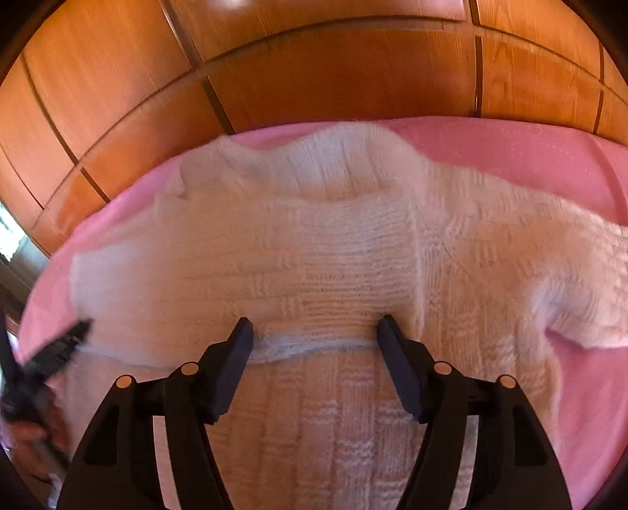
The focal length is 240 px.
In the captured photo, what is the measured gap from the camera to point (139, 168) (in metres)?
0.34

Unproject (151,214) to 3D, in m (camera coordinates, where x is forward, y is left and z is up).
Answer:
(0.208, 0.167, 0.051)

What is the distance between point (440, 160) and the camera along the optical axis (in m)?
0.17

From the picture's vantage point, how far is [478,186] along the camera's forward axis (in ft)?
0.46

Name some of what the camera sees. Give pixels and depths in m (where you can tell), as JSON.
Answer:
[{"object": "blanket", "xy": [530, 165]}, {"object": "panelling", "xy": [314, 71], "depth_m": 0.234}, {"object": "sweater", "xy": [334, 251], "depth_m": 0.135}]

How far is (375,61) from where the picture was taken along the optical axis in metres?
0.21

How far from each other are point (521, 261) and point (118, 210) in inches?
19.77

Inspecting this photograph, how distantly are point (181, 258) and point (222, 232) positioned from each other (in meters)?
0.04

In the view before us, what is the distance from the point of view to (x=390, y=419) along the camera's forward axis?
0.09 m

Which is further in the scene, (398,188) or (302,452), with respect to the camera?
(398,188)

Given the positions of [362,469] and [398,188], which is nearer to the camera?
[362,469]

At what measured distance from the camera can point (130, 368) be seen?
0.422ft

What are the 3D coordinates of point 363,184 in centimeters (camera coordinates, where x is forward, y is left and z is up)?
(15.1, -3.3, 5.2)

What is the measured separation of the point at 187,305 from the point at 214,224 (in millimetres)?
63

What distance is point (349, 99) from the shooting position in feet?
0.86

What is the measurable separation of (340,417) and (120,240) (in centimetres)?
27.1

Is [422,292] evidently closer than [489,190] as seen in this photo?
Yes

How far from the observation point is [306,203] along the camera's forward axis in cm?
15.7
